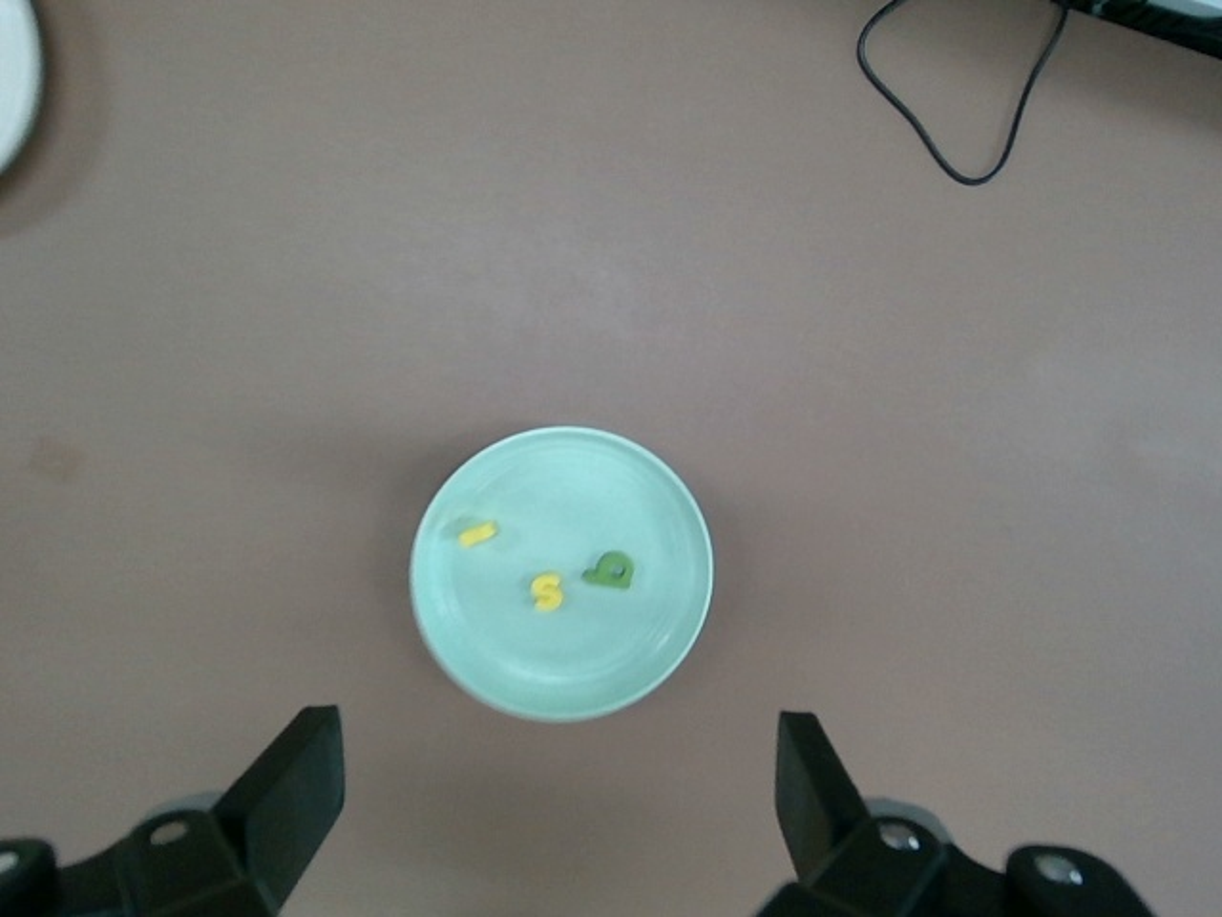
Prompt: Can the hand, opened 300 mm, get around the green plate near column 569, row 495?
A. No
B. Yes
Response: B

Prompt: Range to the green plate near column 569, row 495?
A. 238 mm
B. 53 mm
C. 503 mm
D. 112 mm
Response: C

